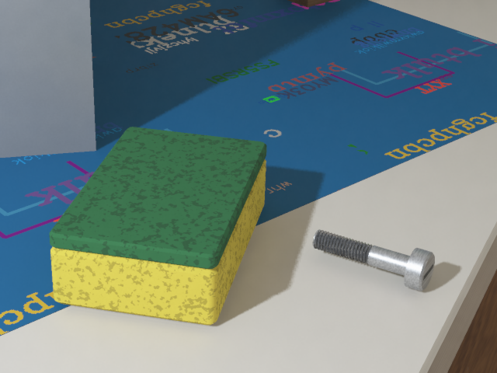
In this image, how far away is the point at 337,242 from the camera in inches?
15.93

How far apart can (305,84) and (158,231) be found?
8.73 inches

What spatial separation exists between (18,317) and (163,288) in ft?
0.175

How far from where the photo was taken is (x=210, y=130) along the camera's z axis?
0.513 meters

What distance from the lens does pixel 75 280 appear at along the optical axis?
371mm

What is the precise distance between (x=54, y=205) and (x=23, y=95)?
0.191ft

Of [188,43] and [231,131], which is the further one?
[188,43]

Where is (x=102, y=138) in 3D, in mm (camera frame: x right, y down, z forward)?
(-70, -23, 502)

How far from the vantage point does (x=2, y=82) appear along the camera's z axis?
465 mm

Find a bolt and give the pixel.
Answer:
(380, 258)

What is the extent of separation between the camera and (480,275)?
419mm

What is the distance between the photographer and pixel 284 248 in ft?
1.375

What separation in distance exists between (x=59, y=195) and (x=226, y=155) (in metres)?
0.080

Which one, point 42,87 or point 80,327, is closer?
point 80,327

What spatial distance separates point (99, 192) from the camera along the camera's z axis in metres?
0.392

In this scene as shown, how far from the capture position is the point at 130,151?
423 mm

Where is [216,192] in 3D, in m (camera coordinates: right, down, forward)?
(-0.012, 0.002, 0.395)

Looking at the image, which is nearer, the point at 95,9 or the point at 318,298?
the point at 318,298
